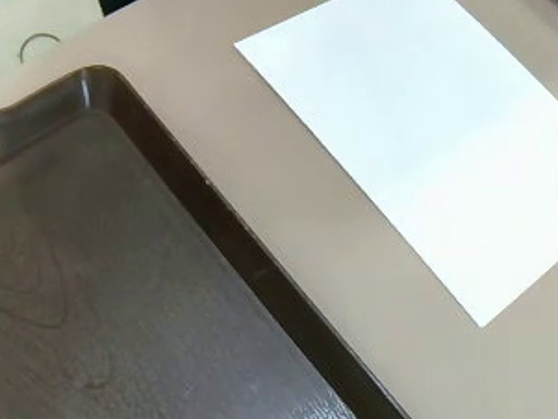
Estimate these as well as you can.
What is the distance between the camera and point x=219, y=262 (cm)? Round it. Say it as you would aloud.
forty-five centimetres
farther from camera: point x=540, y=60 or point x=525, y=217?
point x=540, y=60
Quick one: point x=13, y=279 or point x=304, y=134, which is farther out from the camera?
point x=304, y=134
